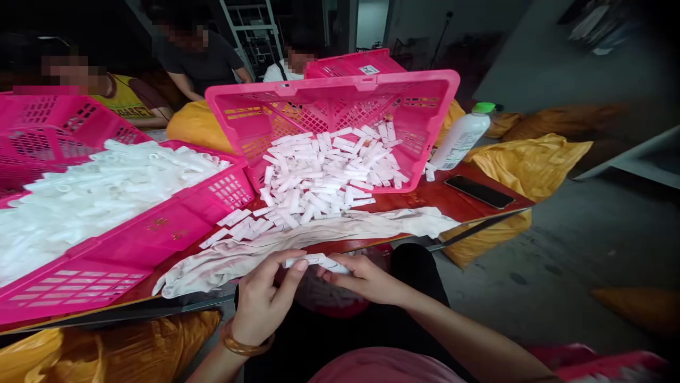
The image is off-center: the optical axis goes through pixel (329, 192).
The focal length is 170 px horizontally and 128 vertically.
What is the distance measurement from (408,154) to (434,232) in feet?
0.905

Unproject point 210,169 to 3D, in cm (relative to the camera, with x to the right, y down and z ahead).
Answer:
(-28.1, -7.3, 39.5)

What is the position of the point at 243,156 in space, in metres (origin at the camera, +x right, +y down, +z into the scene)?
(-0.219, -0.121, 0.424)

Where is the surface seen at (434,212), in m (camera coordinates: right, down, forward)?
(0.268, 0.069, 0.426)

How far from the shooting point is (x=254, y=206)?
0.514m

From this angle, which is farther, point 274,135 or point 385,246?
point 385,246

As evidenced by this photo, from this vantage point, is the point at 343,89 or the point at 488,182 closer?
the point at 343,89

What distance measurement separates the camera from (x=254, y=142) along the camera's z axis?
0.472 metres

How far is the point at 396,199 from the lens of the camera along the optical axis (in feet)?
1.583

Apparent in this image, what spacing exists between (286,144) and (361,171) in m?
0.271

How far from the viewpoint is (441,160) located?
0.555m

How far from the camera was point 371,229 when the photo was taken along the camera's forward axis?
0.399 metres

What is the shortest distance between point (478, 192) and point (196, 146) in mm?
1212

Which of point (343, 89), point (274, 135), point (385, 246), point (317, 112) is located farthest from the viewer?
point (385, 246)

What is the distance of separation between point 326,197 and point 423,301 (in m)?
0.315

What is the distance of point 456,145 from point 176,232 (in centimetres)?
81.2

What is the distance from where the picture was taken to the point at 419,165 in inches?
17.12

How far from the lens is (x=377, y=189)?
51.0cm

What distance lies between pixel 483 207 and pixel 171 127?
3.670ft

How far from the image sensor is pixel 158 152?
1.252 ft

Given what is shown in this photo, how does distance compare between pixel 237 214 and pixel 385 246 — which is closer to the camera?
pixel 237 214

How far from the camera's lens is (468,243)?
86.8 centimetres

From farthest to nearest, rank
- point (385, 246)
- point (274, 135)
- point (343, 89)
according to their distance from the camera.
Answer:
point (385, 246)
point (274, 135)
point (343, 89)
